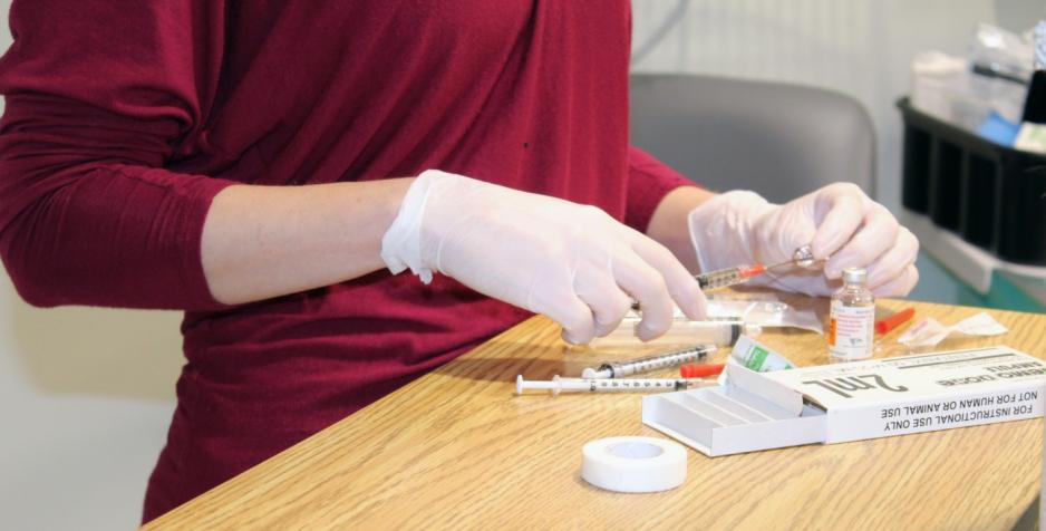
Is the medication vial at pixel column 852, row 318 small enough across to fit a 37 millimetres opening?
yes
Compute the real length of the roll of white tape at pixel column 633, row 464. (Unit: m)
approximately 0.049 metres
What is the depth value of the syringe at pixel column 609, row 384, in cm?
approximately 100.2 centimetres
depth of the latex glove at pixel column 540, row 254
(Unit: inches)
approximately 39.2 inches
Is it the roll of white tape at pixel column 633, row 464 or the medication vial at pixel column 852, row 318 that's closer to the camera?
the roll of white tape
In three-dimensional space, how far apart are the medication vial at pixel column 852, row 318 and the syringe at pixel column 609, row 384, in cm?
approximately 14.9 centimetres
